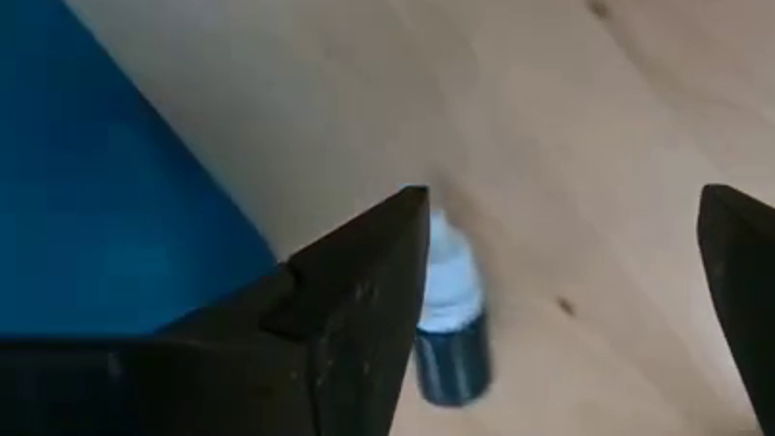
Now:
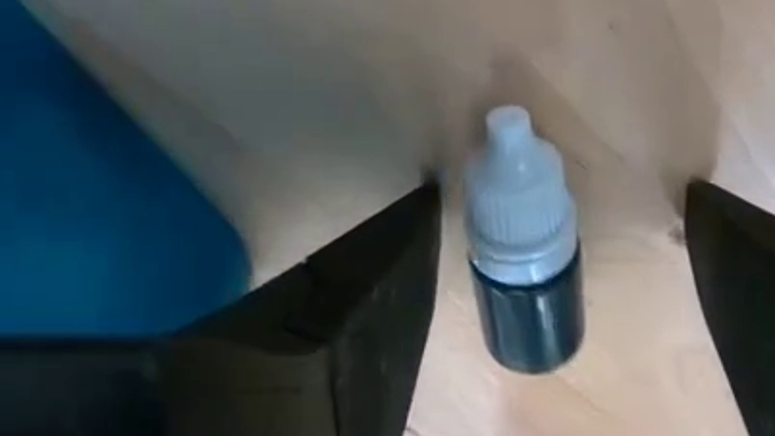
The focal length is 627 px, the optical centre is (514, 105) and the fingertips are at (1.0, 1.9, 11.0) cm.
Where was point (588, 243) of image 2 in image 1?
[495, 309]
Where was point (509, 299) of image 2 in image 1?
[431, 344]
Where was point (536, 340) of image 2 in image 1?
[452, 380]
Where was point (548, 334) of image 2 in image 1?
[460, 376]
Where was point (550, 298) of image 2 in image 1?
[464, 345]
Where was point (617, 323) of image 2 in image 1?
[520, 375]
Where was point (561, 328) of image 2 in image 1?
[473, 372]
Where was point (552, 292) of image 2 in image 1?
[466, 340]
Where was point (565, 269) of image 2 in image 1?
[477, 323]
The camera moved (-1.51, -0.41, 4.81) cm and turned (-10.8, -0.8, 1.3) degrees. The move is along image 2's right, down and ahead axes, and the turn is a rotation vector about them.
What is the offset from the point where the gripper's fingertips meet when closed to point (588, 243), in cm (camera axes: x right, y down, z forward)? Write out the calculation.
Same point in image 1: (495, 309)
Lens distortion: small
Without the rotation = (495, 309) rotated by (10.8, 0.8, -1.3) degrees = (508, 185)
Shift in x = 508 − 588 = -80 px
Pixels from centre = 508 − 514 = -6 px
Depth = (focal length × move right − pixels from centre × move ahead) ÷ shift = (627 × (-1.51) − (-6) × 4.81) ÷ (-80) = (-946.77 − (-28.86)) ÷ (-80) = -917.91 ÷ (-80) = 11.5 cm
Right of the camera = (x − centre x) × depth ÷ focal length = (588 − 514) × 11.5 ÷ 627 = 1.4 cm
Down from the camera = (y − centre y) × depth ÷ focal length = (243 − 105) × 11.5 ÷ 627 = 2.5 cm
Offset = (right, down, depth) − fingertips = (1.4, 2.5, 11.5) − (1.0, 1.9, 11.0) = (0.4, 0.6, 0.5) cm
Between the fingers? yes
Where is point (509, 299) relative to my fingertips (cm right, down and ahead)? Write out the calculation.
Same point in image 1: (431, 344)
Lens distortion: small
Without the rotation = (431, 344) rotated by (10.8, 0.8, -1.3) degrees = (448, 218)
Shift in y = 218 − 299 = -81 px
Pixels from centre = 218 − 105 = 113 px
Depth = (focal length × move down − pixels from centre × move ahead) ÷ shift = (627 × (-0.41) − 113 × 4.81) ÷ (-81) = (-257.07 − 543.53) ÷ (-81) = -800.6 ÷ (-81) = 9.9 cm
Right of the camera = (x − centre x) × depth ÷ focal length = (509 − 514) × 9.9 ÷ 627 = -0.1 cm
Down from the camera = (y − centre y) × depth ÷ focal length = (299 − 105) × 9.9 ÷ 627 = 3.1 cm
Offset = (right, down, depth) − fingertips = (-0.1, 3.1, 9.9) − (1.0, 1.9, 11.0) = (-1.1, 1.2, -1.1) cm
Between the fingers? yes
